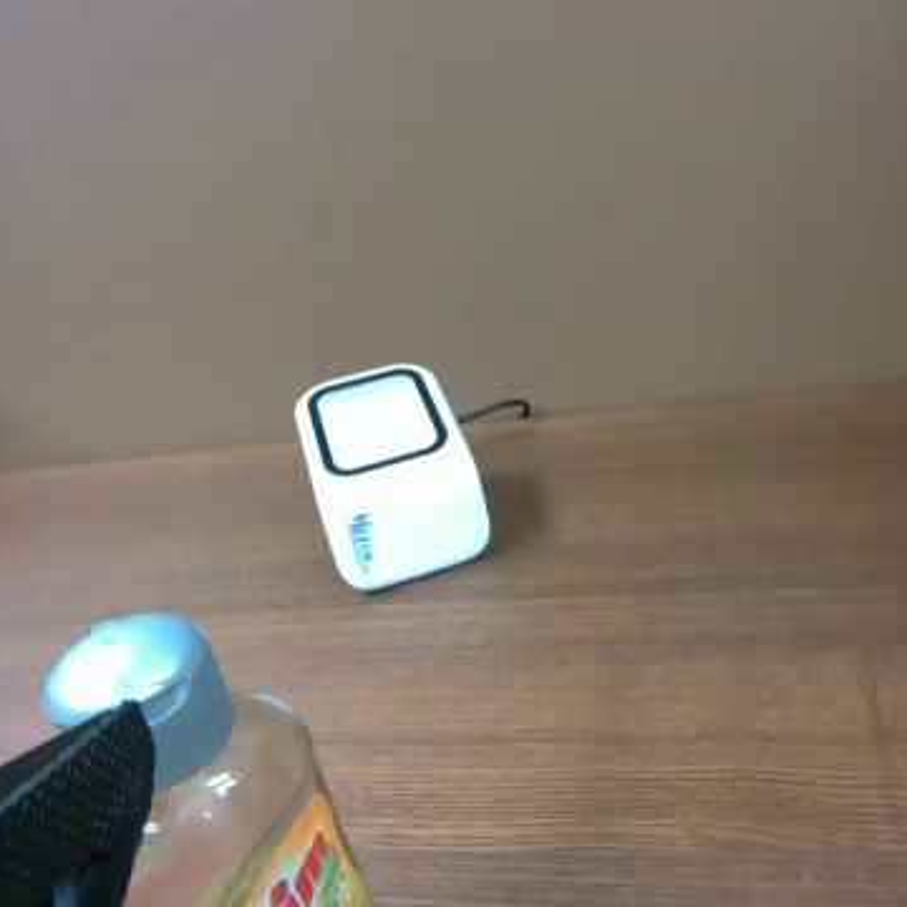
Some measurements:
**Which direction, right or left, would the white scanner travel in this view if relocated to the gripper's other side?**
right

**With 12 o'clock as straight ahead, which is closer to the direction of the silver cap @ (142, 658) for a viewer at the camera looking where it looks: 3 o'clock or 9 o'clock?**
9 o'clock

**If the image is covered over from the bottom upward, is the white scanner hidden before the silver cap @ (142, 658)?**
no

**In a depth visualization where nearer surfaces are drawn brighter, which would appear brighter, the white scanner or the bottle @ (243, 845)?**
the bottle

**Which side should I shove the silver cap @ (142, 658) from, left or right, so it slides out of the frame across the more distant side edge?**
left

